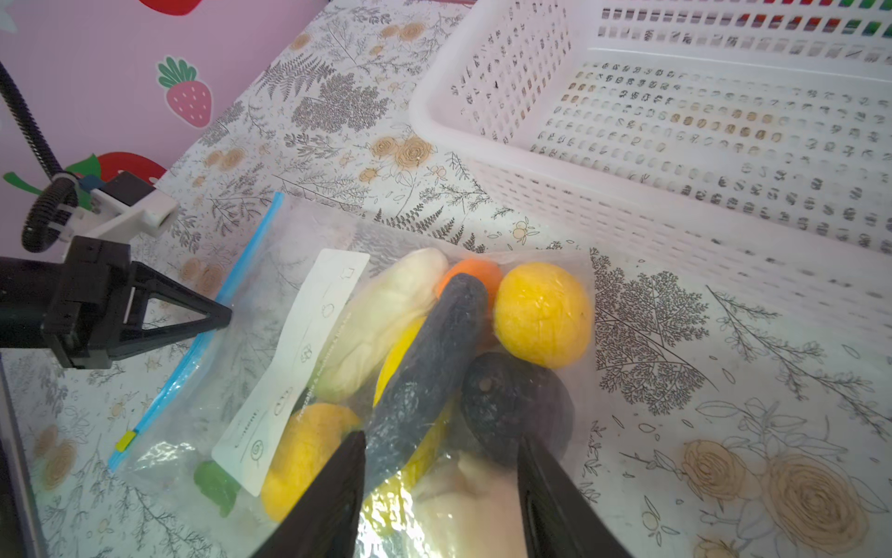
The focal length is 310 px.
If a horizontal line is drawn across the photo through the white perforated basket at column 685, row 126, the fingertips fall below it.
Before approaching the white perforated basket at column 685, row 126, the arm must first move 21 cm right and 7 cm up.
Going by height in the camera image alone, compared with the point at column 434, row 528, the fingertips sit higher.
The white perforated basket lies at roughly 26 cm from the camera.
